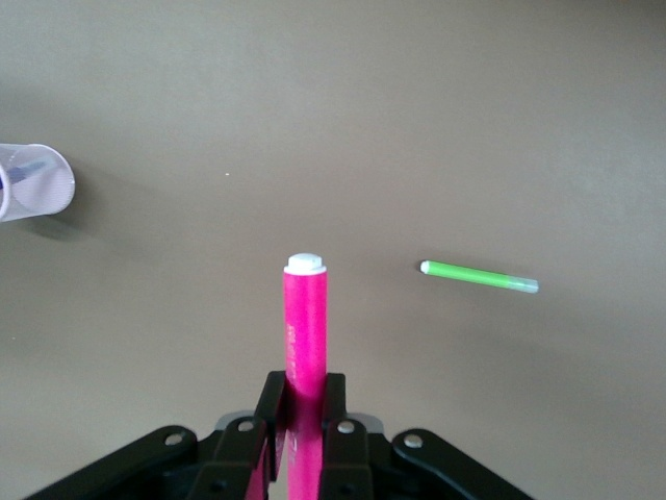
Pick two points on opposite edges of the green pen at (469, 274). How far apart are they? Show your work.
Physical size ≈ 13.7 cm
Edges: (420, 266), (538, 287)
Apparent size = sqrt((538 - 420)^2 + (287 - 266)^2) = 120 px
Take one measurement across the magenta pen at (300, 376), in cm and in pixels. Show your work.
Physical size ≈ 1.4 cm
Edges: (286, 376), (325, 376)
Apparent size = 325 - 286 = 39 px
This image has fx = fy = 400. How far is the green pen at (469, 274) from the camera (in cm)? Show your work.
Distance from the camera = focal length * physical size / apparent size = 400 * 13.7 / 120 = 45.7 cm
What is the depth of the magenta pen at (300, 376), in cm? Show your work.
Distance from the camera = focal length * physical size / apparent size = 400 * 1.4 / 39 = 14.4 cm
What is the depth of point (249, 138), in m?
0.45
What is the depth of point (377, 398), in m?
0.51
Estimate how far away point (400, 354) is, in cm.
49.4
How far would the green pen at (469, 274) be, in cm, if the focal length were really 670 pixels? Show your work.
Distance from the camera = focal length * physical size / apparent size = 670 * 13.7 / 120 = 76.5 cm
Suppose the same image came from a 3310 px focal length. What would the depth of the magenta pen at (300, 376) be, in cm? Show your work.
Distance from the camera = focal length * physical size / apparent size = 3310 * 1.4 / 39 = 118.8 cm
